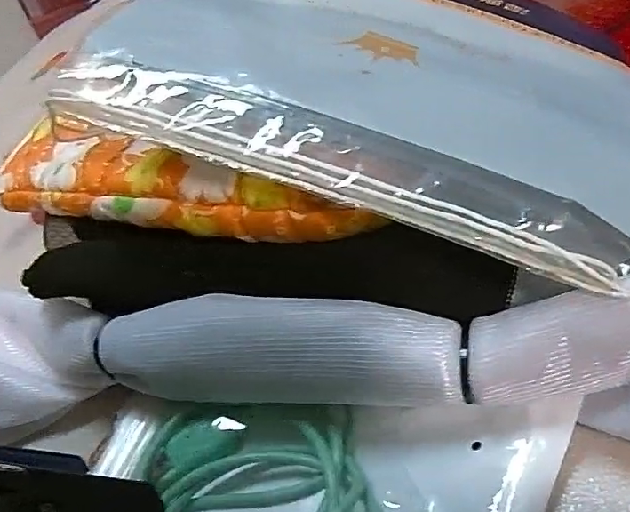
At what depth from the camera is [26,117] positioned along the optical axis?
0.504 metres

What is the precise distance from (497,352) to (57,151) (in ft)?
0.613

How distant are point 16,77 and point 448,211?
1.912ft

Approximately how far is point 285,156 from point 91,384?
10.5 centimetres

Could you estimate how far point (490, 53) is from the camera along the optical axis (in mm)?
196

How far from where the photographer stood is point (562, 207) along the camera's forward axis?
0.508 ft

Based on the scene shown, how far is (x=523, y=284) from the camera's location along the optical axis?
178 millimetres

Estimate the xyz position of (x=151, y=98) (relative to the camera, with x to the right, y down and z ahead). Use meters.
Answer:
(-0.046, -0.045, 0.178)

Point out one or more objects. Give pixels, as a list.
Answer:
- clear cable bag (453, 495)

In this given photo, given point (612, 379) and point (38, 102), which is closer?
point (612, 379)

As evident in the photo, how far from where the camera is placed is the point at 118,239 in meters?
0.229

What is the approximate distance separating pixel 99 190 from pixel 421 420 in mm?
138

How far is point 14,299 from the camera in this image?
0.730 ft

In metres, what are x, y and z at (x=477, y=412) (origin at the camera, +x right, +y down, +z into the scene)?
(0.045, 0.044, 0.179)

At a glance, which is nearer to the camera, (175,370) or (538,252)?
(538,252)

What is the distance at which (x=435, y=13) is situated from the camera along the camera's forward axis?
210 millimetres

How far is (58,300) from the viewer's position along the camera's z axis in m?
0.221

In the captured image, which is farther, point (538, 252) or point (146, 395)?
point (146, 395)
